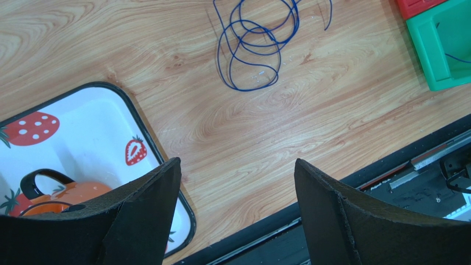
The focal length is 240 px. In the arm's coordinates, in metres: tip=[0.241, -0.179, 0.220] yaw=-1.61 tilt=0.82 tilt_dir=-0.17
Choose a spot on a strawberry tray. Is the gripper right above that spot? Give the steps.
Strawberry tray: pixel (94, 121)
Spot straight below the gripper: (218, 138)
Gap right in the image ≈ -0.171 m
Gap up in the image ≈ 0.023 m
Image right, in the arm's axes = (cos(yaw), sin(yaw)) = (cos(-1.61), sin(-1.61)) = (-0.039, -0.999)
Image up, in the arm's axes = (-sin(yaw), cos(yaw)) = (0.999, -0.039)
Move = gap right × image right + gap up × image up = -0.171 × (-0.039, -0.999) + 0.023 × (0.999, -0.039) = (0.030, 0.170) m
Goal = tip + move = (0.241, -0.179) + (0.030, 0.170) = (0.271, -0.009) m
Distance to move = √(0.030² + 0.170²) = 0.173 m
Lined up (within 0.02 m)? 0.173 ≥ 0.02, so no
